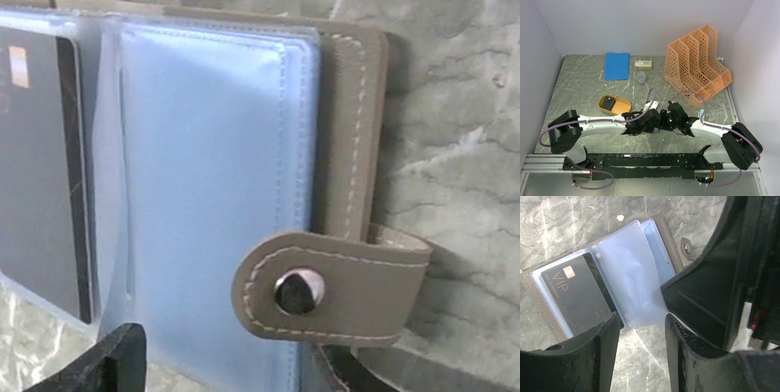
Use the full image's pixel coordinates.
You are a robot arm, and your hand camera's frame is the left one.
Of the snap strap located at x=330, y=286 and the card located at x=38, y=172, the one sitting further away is the card.
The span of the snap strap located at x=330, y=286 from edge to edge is 0.022 m.
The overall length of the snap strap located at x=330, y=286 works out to 0.038 m.
